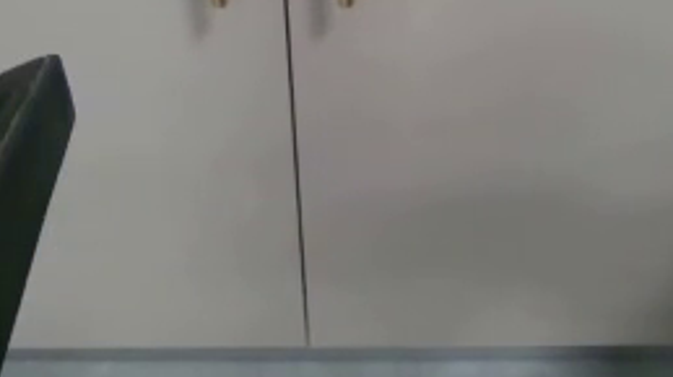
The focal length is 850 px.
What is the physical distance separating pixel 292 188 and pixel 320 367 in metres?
0.34

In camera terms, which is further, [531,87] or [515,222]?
[515,222]

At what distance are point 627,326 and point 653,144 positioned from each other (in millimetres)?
258

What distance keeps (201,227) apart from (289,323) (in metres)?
0.17

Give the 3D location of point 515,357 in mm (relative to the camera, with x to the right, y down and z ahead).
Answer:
(199, 189, 991)

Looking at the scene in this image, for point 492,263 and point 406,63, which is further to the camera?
point 492,263

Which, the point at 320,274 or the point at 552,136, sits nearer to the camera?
the point at 552,136

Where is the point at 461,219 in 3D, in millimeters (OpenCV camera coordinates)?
(103, 25, 738)

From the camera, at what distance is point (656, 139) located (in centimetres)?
66.8

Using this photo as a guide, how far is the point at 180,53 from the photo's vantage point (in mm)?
595

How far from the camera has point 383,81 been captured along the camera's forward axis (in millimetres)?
618

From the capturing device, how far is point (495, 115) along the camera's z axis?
2.125 ft

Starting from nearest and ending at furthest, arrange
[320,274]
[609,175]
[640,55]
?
[640,55] < [609,175] < [320,274]

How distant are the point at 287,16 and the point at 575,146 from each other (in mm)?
256

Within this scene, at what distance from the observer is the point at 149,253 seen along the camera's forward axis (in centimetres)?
76.6

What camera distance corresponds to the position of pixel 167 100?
62.8 cm

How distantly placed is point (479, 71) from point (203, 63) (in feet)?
0.65

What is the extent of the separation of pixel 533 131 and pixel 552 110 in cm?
2.4

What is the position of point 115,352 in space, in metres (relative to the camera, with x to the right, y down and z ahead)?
(-0.254, 0.184, 0.981)

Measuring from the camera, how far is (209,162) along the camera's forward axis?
68.0 cm

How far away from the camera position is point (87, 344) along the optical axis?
34.18 inches

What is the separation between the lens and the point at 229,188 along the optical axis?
27.73 inches

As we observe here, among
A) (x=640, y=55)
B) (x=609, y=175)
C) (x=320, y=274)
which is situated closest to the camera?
(x=640, y=55)
